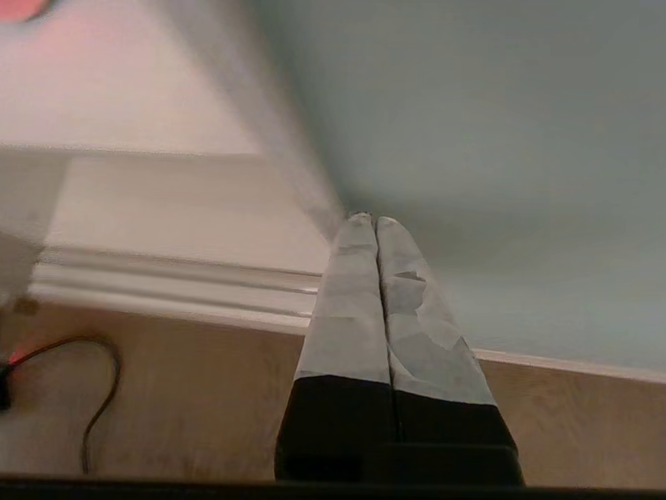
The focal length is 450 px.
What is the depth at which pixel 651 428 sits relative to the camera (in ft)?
2.421

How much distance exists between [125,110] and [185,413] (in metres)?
0.655

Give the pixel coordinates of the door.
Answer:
[544, 139]

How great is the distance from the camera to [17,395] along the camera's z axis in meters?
0.918

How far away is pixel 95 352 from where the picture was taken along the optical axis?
36.22 inches

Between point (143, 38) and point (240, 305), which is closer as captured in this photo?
point (143, 38)

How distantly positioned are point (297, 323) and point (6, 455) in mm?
669

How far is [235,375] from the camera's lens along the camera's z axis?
0.865 meters

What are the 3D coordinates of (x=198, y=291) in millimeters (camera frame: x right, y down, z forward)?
(-257, 78, 847)

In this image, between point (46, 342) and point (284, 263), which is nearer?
point (284, 263)

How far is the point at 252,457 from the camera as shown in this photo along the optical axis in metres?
0.816

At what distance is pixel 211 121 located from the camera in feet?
1.190

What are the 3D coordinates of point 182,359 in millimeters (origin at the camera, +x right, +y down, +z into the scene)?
(-303, 219, 889)

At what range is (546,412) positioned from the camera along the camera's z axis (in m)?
0.765

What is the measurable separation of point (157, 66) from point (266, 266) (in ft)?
1.580

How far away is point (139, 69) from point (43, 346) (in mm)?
799

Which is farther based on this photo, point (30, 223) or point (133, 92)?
point (30, 223)

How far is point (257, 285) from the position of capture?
2.714 feet
